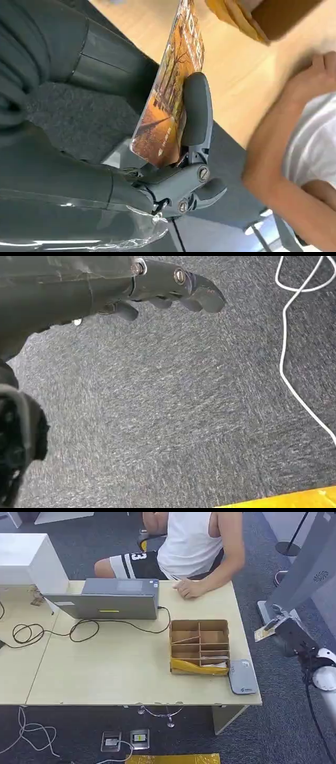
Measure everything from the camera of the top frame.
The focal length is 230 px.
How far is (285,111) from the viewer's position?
482mm

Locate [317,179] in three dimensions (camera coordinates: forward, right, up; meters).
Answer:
(0.605, 0.420, -0.149)

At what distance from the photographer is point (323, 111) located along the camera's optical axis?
2.203ft

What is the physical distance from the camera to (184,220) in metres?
2.47

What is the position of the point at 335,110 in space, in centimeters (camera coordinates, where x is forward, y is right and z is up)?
(68.0, 52.8, 4.9)

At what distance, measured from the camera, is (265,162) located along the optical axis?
49.9 cm

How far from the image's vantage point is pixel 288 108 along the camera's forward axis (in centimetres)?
48.0

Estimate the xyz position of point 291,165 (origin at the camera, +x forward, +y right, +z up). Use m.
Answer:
(0.671, 0.378, -0.122)

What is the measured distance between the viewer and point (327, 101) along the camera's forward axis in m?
0.68

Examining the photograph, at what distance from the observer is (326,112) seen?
67.3 cm

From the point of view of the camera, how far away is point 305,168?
0.64 metres

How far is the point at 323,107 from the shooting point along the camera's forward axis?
67.4cm

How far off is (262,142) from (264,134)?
0.02 metres
